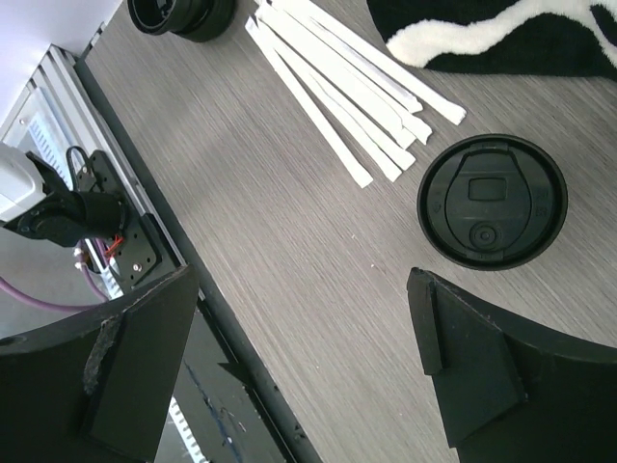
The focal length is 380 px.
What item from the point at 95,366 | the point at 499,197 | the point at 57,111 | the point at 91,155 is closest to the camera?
the point at 95,366

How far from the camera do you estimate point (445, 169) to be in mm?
240

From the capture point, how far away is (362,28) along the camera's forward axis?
0.37 metres

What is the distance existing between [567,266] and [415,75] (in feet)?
0.69

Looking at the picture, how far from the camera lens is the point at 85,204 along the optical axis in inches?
18.06

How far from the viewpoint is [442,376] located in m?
0.12

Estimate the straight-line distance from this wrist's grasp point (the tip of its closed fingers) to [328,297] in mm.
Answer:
249

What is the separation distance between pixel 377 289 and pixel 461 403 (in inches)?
10.53

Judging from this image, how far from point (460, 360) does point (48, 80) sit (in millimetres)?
734

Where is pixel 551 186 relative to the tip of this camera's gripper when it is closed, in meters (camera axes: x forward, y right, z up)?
(0.067, 0.143, 0.044)

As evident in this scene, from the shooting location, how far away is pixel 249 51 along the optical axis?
16.97 inches

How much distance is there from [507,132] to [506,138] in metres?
0.10

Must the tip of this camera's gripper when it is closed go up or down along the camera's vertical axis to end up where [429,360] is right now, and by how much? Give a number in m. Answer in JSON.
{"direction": "down", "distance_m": 0.026}

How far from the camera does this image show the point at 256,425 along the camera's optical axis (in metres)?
0.43

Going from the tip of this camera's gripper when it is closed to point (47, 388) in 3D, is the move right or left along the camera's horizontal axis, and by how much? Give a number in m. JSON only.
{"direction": "left", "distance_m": 0.043}

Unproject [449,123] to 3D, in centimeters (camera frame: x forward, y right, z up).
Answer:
(33.7, 12.5, 9.6)

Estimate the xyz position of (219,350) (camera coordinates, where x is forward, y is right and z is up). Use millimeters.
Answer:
(455, -109, -144)

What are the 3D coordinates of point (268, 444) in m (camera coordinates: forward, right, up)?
(0.426, -0.047, -0.242)

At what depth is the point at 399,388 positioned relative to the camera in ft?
1.18

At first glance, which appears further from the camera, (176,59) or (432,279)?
(176,59)

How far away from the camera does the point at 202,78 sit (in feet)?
1.52

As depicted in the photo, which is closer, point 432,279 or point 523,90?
point 432,279

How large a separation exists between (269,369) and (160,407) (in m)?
0.33

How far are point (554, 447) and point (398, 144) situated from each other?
0.32m

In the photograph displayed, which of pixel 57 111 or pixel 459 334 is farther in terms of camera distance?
pixel 57 111

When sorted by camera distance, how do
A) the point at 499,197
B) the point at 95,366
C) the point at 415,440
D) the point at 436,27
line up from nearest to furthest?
1. the point at 95,366
2. the point at 499,197
3. the point at 436,27
4. the point at 415,440

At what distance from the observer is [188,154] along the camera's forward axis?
1.554 feet
